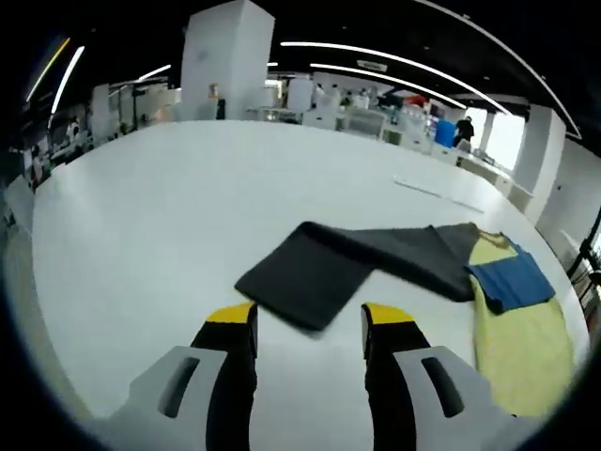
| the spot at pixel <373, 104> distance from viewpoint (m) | 5.386 |
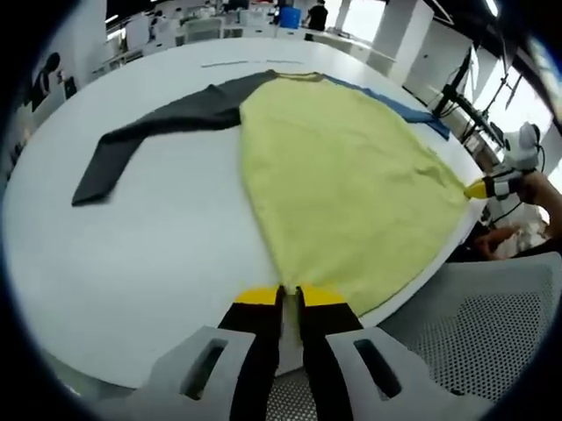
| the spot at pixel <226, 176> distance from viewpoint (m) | 0.171 |
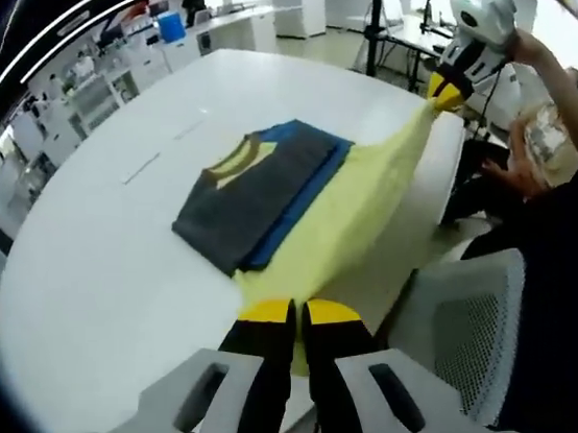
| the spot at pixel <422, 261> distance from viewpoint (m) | 0.292 |
